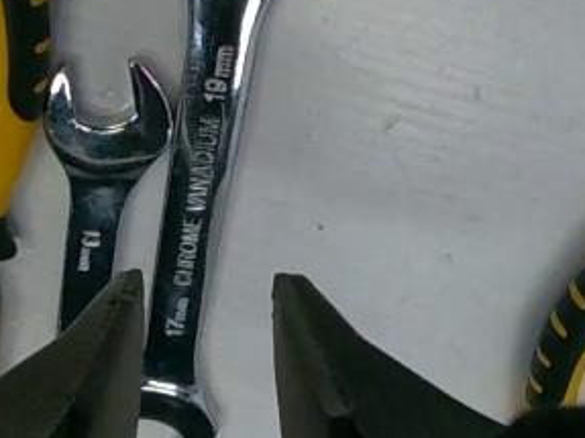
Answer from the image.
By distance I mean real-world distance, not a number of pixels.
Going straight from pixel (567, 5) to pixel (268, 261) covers 9.1 cm.
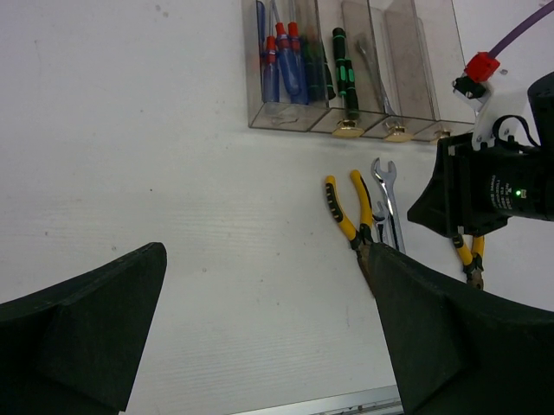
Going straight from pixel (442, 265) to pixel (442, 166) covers 19.7 cm.
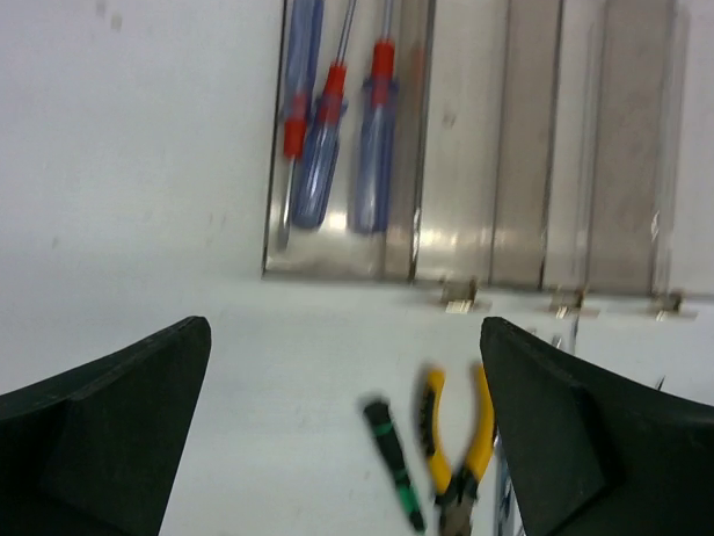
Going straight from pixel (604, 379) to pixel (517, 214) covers 23.7 cm.
